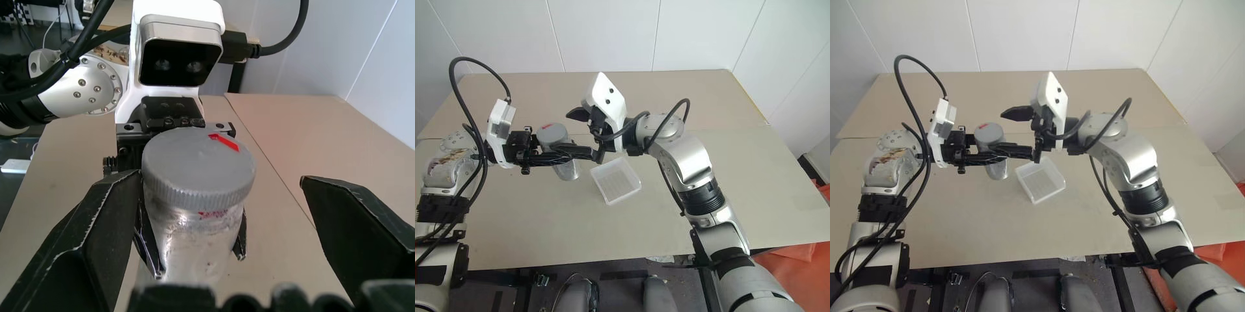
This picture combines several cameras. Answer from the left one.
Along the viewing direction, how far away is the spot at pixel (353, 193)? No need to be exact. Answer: 7 centimetres.
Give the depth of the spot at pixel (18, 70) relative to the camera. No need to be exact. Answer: 20 centimetres.
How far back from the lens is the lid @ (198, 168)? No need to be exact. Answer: Approximately 10 centimetres.
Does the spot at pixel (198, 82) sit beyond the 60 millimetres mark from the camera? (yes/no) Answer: yes
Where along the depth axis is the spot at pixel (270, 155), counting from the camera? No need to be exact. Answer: I'd estimate 49 centimetres.
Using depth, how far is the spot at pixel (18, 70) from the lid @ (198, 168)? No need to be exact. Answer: Just about 19 centimetres.
